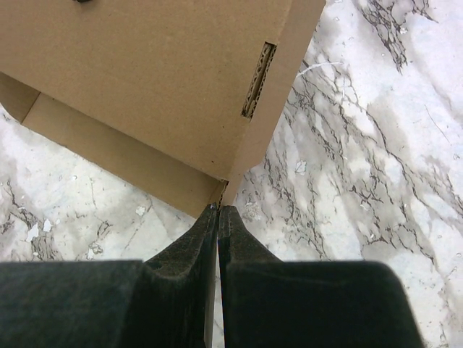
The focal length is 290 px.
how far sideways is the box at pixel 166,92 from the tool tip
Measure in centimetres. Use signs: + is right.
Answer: -2.3
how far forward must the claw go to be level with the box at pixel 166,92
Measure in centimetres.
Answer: 3.1
